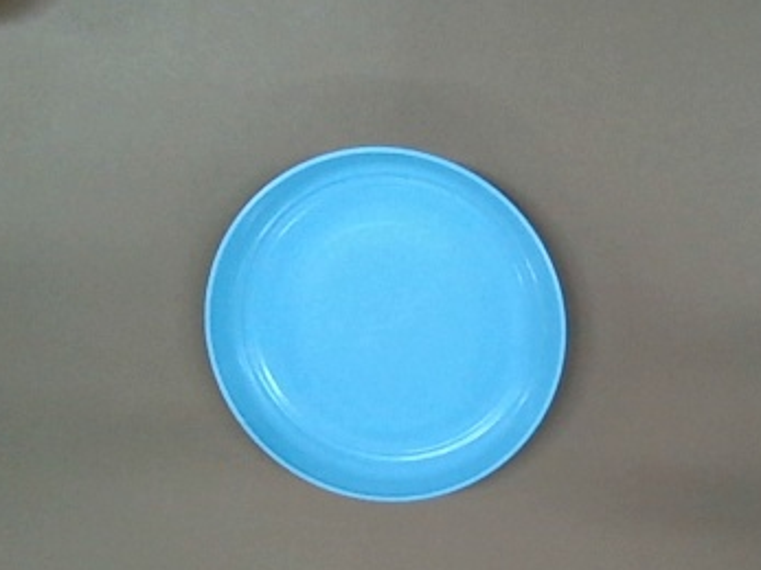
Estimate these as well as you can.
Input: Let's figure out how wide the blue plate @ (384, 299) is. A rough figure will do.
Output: 20 centimeters
